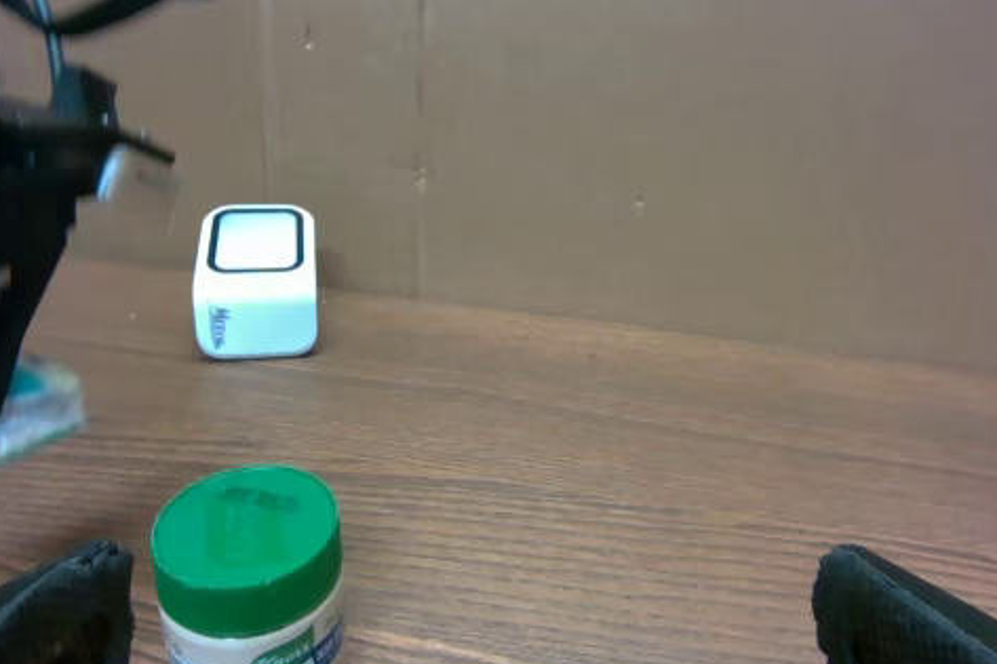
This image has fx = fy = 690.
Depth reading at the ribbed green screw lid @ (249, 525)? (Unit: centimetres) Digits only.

24.7

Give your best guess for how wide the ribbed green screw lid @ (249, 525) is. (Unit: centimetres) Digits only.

6.3

